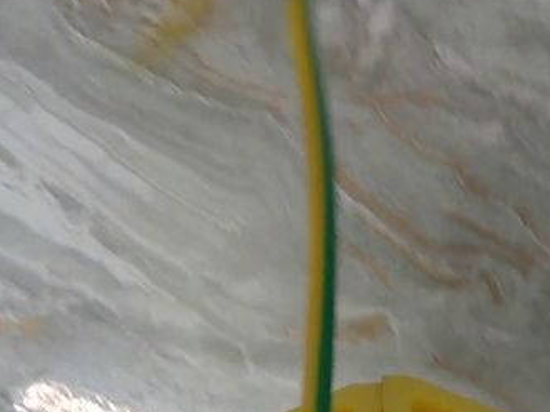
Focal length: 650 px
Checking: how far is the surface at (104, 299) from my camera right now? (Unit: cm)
16.5 cm or so.

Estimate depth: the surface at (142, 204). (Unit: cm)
Roughly 16.2 cm from the viewpoint.

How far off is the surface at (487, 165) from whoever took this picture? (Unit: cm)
Maybe 14.0 cm.

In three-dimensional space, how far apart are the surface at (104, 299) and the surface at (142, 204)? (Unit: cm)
Roughly 2.5 cm.

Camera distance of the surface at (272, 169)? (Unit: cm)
I'd estimate 15.4 cm.

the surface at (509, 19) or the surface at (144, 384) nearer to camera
Pretty sure it's the surface at (509, 19).

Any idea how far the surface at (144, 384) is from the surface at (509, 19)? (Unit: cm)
roughly 12.0 cm

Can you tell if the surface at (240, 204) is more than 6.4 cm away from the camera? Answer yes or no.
yes

